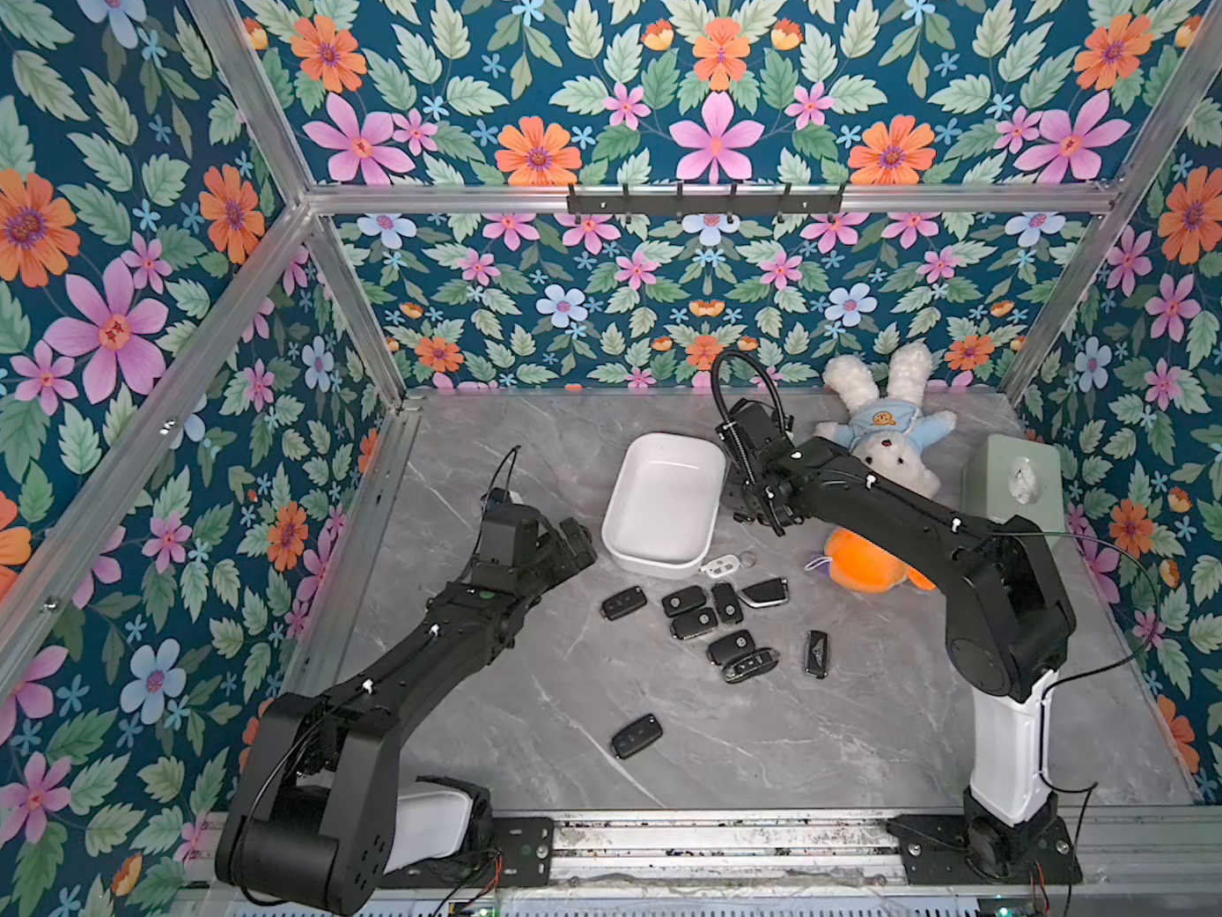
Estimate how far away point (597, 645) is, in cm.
92.0
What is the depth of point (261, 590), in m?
0.89
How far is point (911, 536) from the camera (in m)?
0.57
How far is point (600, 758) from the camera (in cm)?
82.4
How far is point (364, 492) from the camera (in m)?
1.14
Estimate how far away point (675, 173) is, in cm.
93.2
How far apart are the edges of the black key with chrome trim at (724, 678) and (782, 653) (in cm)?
8.8
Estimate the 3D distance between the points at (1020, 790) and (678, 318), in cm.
83.2
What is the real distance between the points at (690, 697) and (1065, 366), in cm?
84.2
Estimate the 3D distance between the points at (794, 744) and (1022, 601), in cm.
40.4
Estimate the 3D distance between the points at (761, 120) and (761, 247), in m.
0.20
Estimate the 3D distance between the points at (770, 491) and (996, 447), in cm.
52.8
